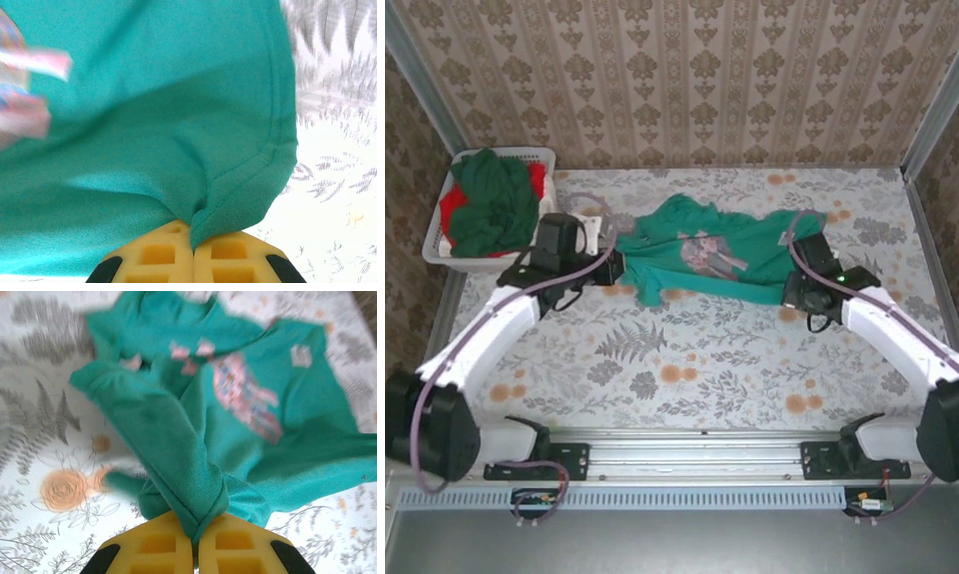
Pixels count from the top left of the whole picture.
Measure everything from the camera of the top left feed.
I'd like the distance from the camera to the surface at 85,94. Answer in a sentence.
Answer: I'd say 206 millimeters.
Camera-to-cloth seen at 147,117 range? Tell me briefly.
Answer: Somewhere near 201 millimeters.
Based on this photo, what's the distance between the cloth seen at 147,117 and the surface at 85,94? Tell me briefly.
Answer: About 61 millimeters.
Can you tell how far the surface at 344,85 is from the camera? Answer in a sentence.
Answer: I'd estimate 186 millimeters.
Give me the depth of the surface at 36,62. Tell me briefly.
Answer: Close to 211 millimeters.
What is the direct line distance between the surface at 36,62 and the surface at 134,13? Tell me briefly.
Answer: ~101 millimeters
